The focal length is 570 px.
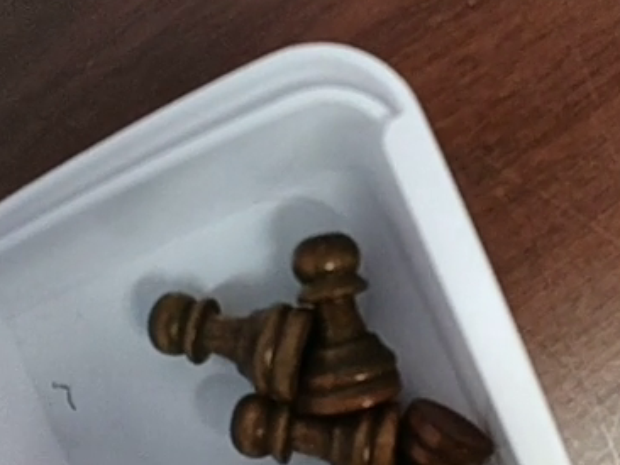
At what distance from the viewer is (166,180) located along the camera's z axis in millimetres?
70

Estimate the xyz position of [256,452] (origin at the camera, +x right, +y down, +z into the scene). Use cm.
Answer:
(-1.0, 3.7, 9.1)

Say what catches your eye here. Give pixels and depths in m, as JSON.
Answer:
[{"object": "white tray", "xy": [343, 65], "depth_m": 0.062}]

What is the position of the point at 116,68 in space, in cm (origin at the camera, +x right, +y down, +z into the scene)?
(-4.0, -3.3, 10.9)

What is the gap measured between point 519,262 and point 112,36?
0.093 m

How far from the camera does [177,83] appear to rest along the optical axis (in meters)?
0.107

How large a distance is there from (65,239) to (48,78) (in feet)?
0.175

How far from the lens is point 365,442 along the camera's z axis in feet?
0.277

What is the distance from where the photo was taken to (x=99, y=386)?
0.101 m

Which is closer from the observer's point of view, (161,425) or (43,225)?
(43,225)

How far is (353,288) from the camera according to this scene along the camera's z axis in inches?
3.52

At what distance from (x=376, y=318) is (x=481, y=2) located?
0.065 m

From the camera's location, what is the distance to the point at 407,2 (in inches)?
4.11

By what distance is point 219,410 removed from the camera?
3.88 inches

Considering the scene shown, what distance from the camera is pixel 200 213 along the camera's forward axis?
9.4 centimetres

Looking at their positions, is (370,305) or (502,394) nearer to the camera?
(502,394)
